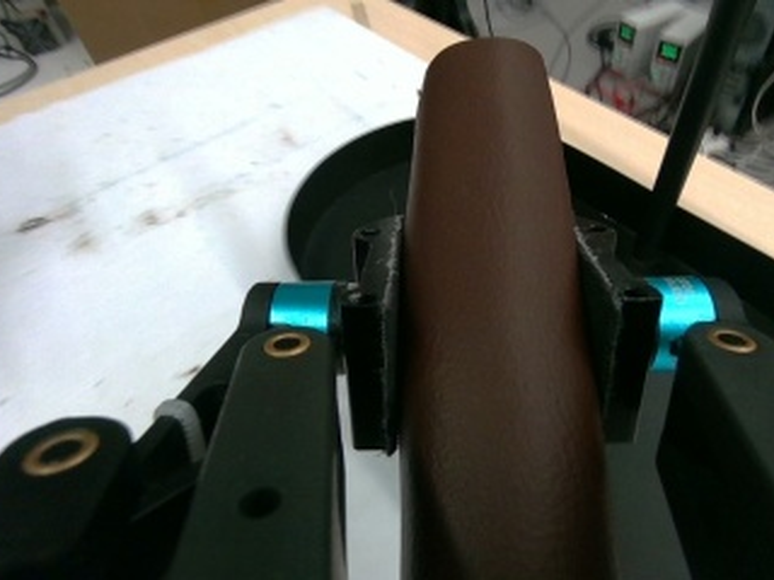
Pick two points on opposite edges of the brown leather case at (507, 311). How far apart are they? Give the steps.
Real span ≈ 3.2 cm
Edges: (408, 321), (579, 305)
Span in the image = √((579 - 408)² + (321 - 305)²) = 172 px
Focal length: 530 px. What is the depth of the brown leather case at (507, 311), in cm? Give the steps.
Distance from the camera = focal length × real span / span in the image = 530 × 3.2 / 172 = 9.9 cm
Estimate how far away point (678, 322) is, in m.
0.085
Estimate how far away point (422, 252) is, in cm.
10.7
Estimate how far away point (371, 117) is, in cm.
37.0
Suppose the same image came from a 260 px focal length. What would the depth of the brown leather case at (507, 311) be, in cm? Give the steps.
Distance from the camera = focal length × real span / span in the image = 260 × 3.2 / 172 = 4.8 cm
